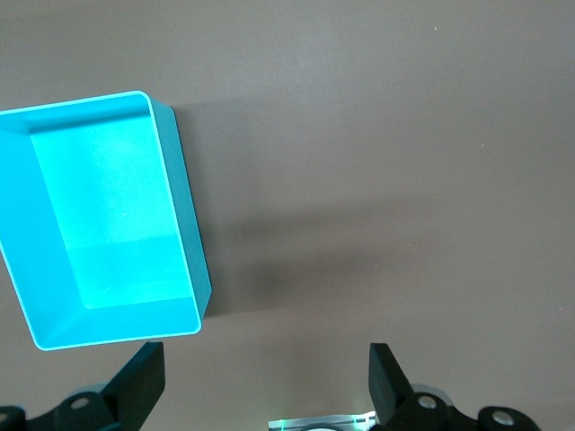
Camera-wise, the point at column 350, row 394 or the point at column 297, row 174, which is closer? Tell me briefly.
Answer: the point at column 297, row 174
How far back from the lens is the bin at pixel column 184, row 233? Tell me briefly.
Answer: Somewhere near 0.460 m.
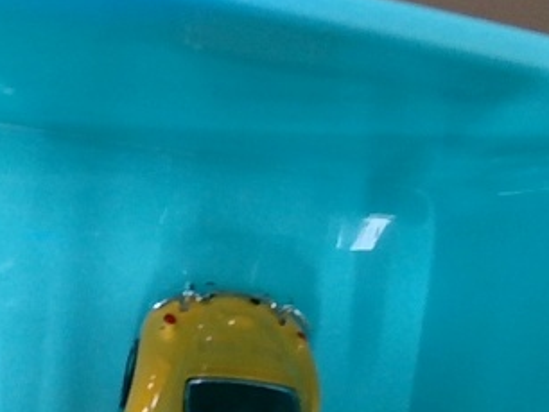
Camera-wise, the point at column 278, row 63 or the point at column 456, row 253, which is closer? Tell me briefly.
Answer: the point at column 278, row 63
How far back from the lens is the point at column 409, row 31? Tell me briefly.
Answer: Somewhere near 0.089 m.
